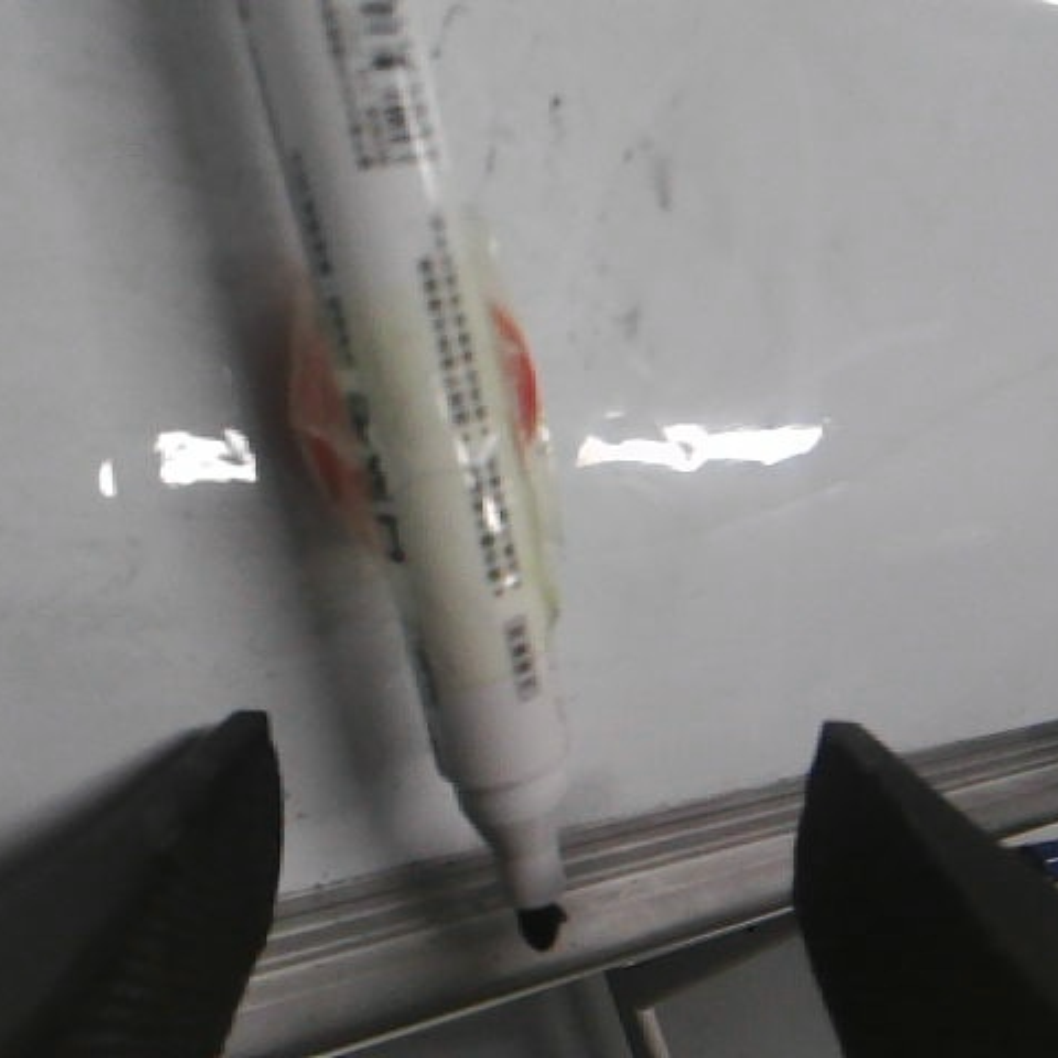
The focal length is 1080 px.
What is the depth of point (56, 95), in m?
0.11
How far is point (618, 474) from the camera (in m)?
0.15
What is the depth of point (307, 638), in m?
0.13
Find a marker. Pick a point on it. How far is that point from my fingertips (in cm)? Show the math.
Where the fingertips would meet: at (546, 793), depth: about 11.6 cm
Marker: at (439, 417), depth: about 10.7 cm
Ahead = object depth - fingertip depth = 10.7 - 11.6 = -0.9 cm
Right of the fingertips: about -1.0 cm
Down from the fingertips: about -4.0 cm
Straight-line distance = sqrt(ahead^2 + right^2 + down^2) = sqrt((-0.9)^2 + (-1.0)^2 + (-4.0)^2) = 4.2 cm
